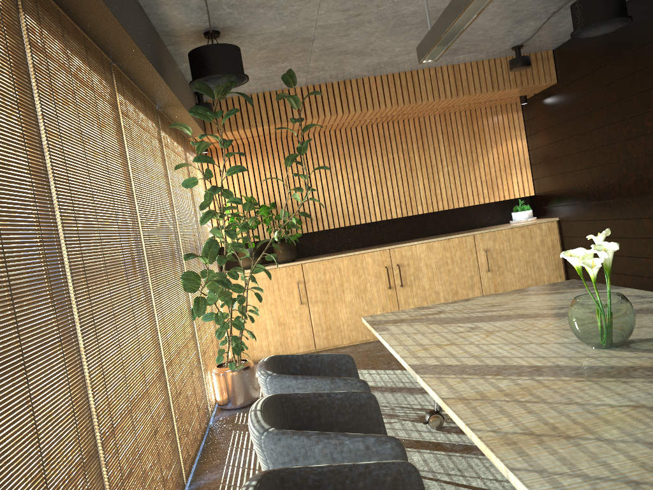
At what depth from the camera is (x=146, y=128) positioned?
4768 mm

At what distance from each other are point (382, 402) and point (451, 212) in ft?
14.0

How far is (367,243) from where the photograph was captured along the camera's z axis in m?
8.65

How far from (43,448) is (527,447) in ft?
5.45

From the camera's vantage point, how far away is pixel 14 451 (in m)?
1.82

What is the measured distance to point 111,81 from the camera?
3857 mm

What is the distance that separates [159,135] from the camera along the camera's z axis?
5.26 meters

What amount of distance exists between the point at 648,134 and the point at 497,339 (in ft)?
13.1

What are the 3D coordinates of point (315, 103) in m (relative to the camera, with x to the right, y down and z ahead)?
(-0.14, -1.80, 7.20)

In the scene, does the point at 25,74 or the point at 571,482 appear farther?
the point at 25,74

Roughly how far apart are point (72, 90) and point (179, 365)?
91.5 inches

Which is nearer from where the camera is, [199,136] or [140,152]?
[140,152]

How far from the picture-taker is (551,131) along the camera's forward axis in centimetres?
784

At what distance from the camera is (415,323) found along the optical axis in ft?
13.0

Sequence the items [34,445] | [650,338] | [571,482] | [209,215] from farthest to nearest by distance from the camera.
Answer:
[209,215] > [650,338] > [34,445] > [571,482]

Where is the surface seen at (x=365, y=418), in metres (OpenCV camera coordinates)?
(0.20, 0.89, 2.89)

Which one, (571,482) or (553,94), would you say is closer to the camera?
(571,482)

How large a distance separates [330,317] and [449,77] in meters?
3.56

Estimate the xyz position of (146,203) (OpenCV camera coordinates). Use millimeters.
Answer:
(-1365, -318, 4300)

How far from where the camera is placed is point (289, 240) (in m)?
7.95

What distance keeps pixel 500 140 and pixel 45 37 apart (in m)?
7.14

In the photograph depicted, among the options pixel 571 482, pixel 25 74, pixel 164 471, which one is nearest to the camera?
pixel 571 482

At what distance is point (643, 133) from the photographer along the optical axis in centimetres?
594
